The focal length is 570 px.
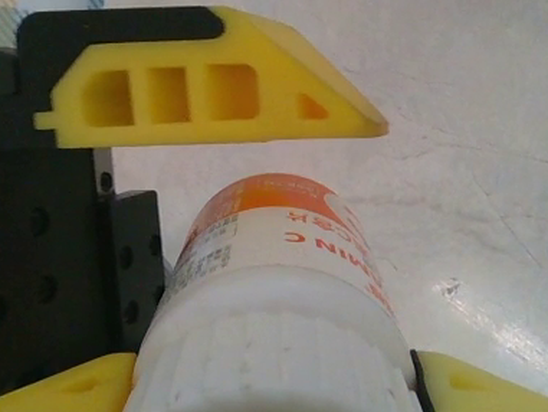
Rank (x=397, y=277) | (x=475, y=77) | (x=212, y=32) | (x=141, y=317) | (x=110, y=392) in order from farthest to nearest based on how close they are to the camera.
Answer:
(x=397, y=277) > (x=475, y=77) > (x=141, y=317) > (x=212, y=32) > (x=110, y=392)

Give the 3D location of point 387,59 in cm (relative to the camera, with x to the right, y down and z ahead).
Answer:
(7.0, -9.0, 34.4)

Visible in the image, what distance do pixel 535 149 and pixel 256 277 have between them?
242 millimetres

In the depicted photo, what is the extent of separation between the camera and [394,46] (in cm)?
34.0

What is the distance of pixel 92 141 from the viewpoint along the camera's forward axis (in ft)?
0.35

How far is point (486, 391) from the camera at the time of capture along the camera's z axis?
0.08 m

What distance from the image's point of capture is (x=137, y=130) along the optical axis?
0.11 m

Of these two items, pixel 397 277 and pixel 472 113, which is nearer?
pixel 472 113

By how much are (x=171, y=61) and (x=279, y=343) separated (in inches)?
2.28

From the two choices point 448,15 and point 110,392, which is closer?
point 110,392

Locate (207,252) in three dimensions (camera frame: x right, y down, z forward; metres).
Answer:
(-0.011, 0.008, 0.097)

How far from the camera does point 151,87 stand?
0.345 ft

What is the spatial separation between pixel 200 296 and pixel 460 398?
0.04 metres

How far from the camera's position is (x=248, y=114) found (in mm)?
108

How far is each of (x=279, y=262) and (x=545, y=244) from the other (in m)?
0.24

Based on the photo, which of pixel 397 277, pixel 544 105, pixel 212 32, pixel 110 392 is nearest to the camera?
pixel 110 392

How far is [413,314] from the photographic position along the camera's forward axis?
343mm

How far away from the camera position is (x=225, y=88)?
0.348 ft

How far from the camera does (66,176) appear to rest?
13.9 centimetres

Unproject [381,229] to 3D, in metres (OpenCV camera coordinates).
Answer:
(0.067, 0.014, 0.356)

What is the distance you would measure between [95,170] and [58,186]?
0.62 inches

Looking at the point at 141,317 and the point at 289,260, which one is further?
the point at 141,317

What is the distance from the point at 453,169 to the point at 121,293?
220 mm
